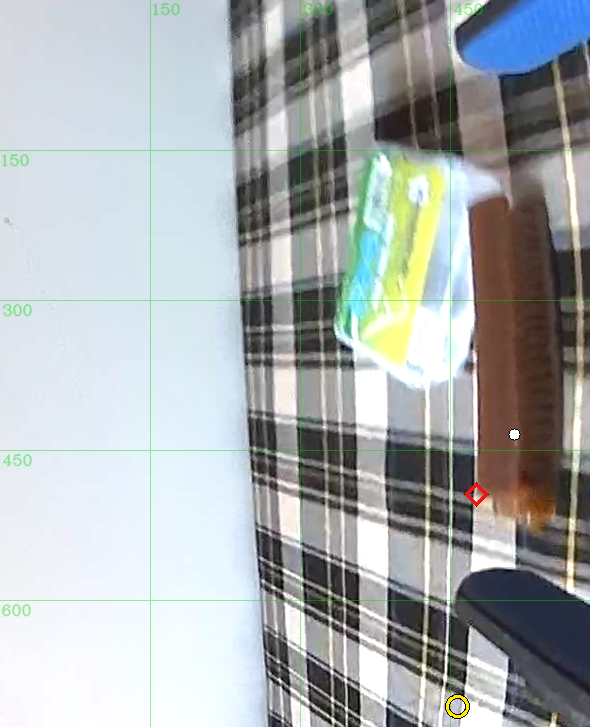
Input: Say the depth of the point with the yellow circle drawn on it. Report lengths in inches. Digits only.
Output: 8.6
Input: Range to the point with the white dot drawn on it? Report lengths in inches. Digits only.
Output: 6.4
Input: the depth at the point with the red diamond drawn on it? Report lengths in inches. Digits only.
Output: 8.3
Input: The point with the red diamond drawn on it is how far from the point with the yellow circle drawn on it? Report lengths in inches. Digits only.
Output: 3.9
